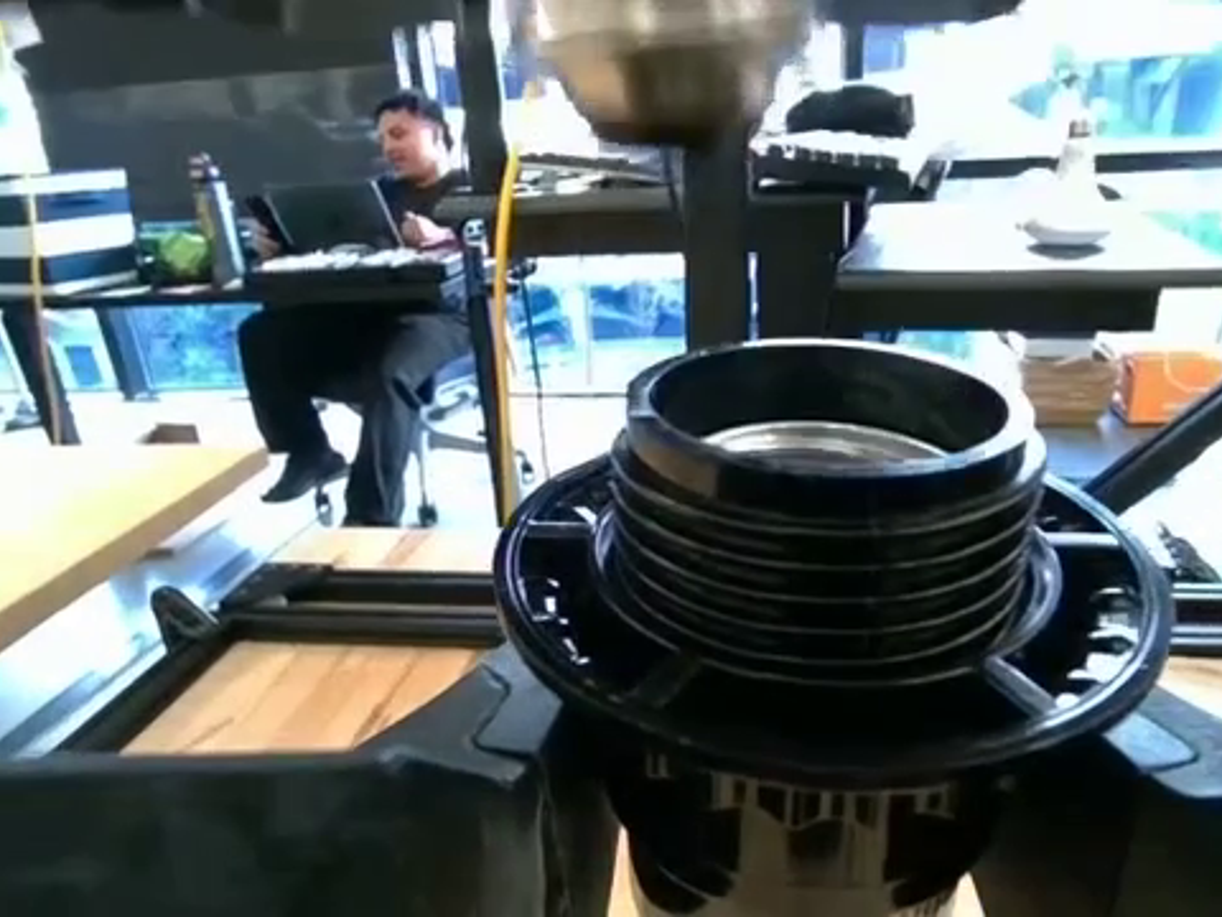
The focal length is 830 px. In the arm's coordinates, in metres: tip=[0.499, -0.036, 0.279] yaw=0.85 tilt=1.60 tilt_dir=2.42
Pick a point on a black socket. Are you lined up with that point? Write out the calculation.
Black socket: pixel (833, 533)
Going straight down, the gripper lands at: (763, 611)
Gap right in the picture ≈ 0.002 m
Gap up in the picture ≈ -0.038 m (measured in the arm's xy plane; from this camera angle, the point appears above the landing spot)
Picture right, in the arm's axes = (cos(yaw), sin(yaw)) = (cos(0.85), sin(0.85)) = (0.660, 0.751)
Picture up, in the arm's axes = (-sin(yaw), cos(yaw)) = (-0.751, 0.660)
Move = gap right × picture right + gap up × picture up = 0.002 × (0.660, 0.751) + (-0.038) × (-0.751, 0.660) = (0.030, -0.024) m
New position = tip + move = (0.499, -0.036) + (0.030, -0.024) = (0.529, -0.060) m
Distance to move = √(0.030² + (-0.024)²) = 0.038 m
Lined up (within 0.02 m)? 0.038 ≥ 0.02, so no
